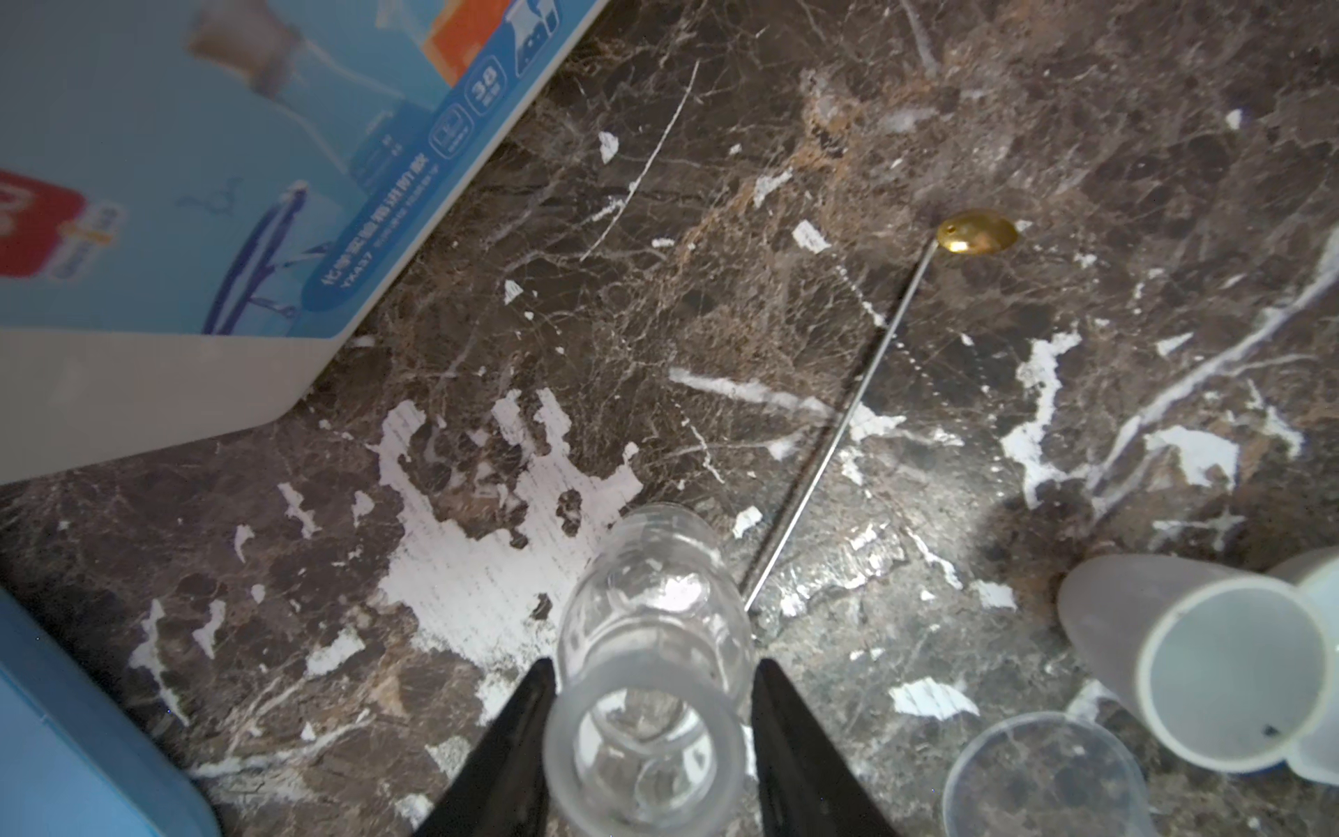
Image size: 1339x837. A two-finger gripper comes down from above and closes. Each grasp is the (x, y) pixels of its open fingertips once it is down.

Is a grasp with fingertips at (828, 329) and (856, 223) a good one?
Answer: No

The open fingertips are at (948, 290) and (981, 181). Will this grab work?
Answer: Yes

